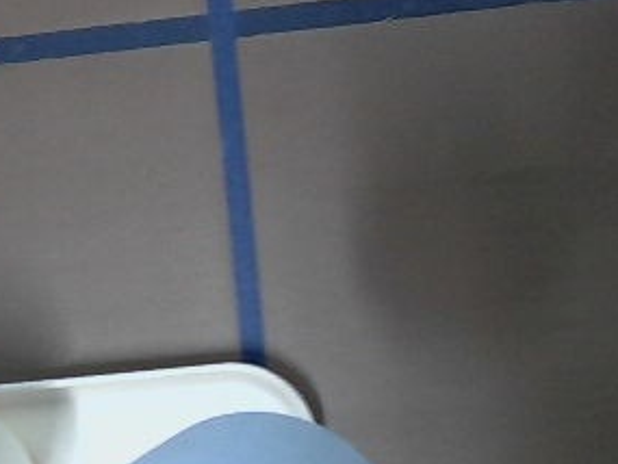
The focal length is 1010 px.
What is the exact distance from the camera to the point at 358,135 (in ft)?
1.314

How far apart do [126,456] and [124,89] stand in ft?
0.485

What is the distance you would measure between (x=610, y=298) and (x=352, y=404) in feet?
0.367

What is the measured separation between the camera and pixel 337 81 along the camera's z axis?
1.313ft

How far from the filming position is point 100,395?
41.1 cm

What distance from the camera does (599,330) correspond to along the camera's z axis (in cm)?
39.5

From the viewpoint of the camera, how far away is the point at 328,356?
0.405 m

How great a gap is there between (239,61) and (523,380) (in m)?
0.169

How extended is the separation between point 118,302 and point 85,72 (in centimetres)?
9.2

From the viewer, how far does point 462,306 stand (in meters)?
0.400

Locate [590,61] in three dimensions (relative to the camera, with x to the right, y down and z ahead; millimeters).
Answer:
(109, -65, 391)

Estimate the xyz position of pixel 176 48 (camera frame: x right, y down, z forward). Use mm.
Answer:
(-51, -71, 406)

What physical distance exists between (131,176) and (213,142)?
36 mm

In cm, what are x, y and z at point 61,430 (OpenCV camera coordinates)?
(-10.2, 8.2, 41.3)

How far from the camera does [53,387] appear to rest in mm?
412

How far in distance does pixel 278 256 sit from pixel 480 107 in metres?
0.099

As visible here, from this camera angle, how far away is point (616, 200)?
39.2cm

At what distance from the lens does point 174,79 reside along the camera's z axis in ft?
1.333
